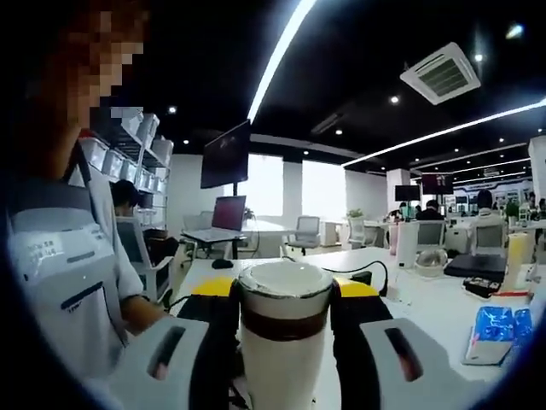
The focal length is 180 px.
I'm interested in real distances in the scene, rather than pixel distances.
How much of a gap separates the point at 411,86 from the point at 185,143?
5.04 m

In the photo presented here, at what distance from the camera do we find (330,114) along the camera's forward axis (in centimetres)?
329.9

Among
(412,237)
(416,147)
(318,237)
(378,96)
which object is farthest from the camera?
(416,147)

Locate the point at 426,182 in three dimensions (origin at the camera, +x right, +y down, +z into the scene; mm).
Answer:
(2375, -281, 2276)

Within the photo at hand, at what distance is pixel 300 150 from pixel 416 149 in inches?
141.19

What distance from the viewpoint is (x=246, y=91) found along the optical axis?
8.475 ft

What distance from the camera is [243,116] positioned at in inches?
131.71

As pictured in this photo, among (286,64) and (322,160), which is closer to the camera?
(286,64)

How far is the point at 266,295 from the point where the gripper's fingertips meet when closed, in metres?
0.05

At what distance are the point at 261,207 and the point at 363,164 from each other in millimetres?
3732

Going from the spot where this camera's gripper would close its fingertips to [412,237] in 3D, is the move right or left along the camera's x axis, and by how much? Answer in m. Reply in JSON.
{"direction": "right", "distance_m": 0.596}

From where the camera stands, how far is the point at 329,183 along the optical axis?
5.59 meters

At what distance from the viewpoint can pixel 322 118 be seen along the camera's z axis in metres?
3.48

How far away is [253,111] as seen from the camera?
105.33 inches

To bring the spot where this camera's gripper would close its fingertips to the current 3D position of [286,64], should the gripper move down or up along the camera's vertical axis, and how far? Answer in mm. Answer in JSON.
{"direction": "up", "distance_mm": 1952}

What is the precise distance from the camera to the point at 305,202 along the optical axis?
5234 mm

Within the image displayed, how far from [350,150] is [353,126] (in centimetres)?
120.7

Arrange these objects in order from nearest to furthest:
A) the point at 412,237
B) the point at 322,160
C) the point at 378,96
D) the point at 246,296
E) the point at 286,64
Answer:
1. the point at 246,296
2. the point at 412,237
3. the point at 286,64
4. the point at 378,96
5. the point at 322,160

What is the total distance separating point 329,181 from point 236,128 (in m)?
4.91

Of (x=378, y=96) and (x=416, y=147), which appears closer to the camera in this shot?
(x=378, y=96)

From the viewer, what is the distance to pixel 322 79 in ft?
7.46

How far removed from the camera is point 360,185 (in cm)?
565.9

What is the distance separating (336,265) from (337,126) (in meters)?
3.70

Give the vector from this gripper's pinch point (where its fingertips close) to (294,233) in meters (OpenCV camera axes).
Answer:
(0.189, 0.503, 2.776)

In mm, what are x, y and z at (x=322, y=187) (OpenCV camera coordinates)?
(1253, -368, 5491)

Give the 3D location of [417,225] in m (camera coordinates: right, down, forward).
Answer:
(0.655, 0.129, 0.688)

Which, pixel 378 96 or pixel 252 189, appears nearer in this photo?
pixel 378 96
